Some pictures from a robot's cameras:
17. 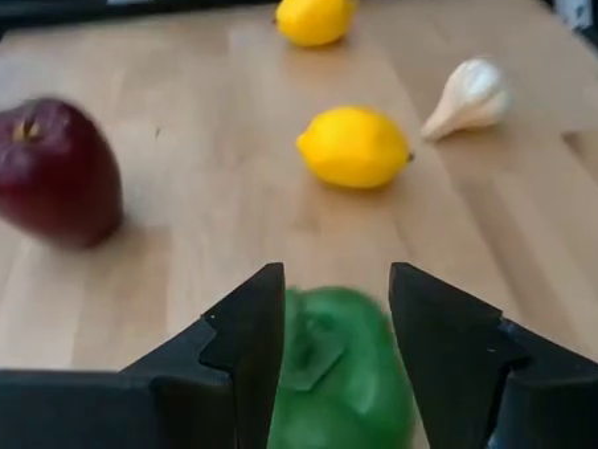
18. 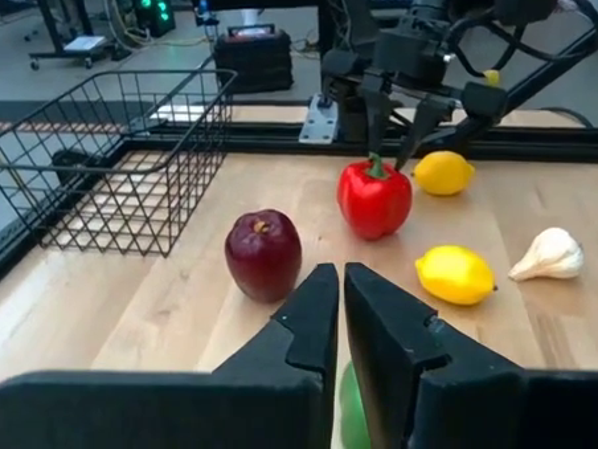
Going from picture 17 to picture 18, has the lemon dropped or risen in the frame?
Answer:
dropped
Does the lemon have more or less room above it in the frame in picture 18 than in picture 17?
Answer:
more
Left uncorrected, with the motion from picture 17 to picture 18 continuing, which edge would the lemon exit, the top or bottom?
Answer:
bottom
